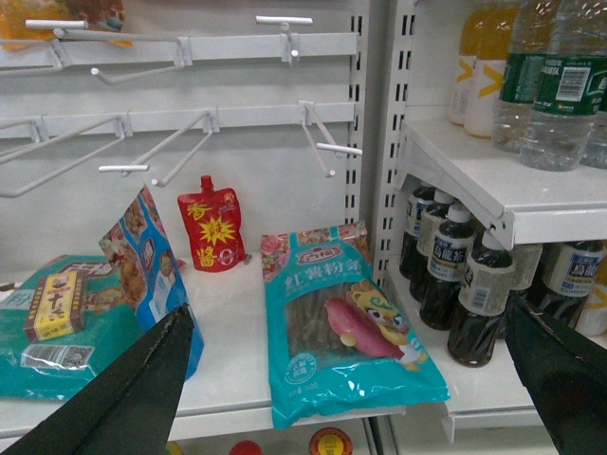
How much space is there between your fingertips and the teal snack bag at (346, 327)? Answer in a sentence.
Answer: Measured from the fingertips, the teal snack bag at (346, 327) is 0.410 m away.
